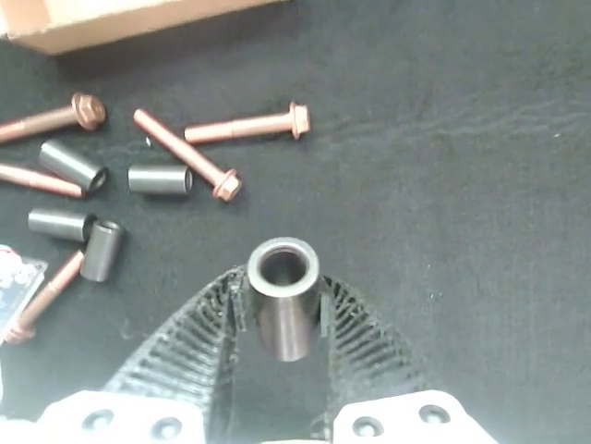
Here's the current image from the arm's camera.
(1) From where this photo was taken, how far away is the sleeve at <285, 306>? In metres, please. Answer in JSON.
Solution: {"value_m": 0.112}
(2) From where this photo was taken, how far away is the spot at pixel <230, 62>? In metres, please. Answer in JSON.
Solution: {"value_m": 0.257}
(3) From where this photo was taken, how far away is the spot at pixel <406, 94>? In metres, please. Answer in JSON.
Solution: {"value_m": 0.253}
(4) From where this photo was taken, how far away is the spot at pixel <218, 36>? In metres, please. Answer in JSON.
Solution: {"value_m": 0.255}
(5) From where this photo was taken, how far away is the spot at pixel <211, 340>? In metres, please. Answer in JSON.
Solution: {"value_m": 0.097}
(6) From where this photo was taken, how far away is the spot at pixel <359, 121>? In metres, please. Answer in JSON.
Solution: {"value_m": 0.257}
